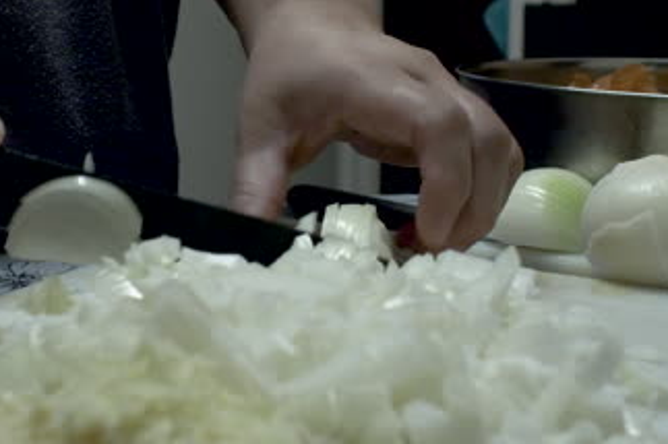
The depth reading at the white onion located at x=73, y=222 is 93.5 cm.
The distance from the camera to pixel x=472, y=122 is 104.4 cm.
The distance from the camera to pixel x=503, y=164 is 105.3 cm.
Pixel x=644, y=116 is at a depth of 111.8 cm.
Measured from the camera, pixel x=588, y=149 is 114.6 cm away.
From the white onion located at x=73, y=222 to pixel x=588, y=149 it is 36.5 cm.
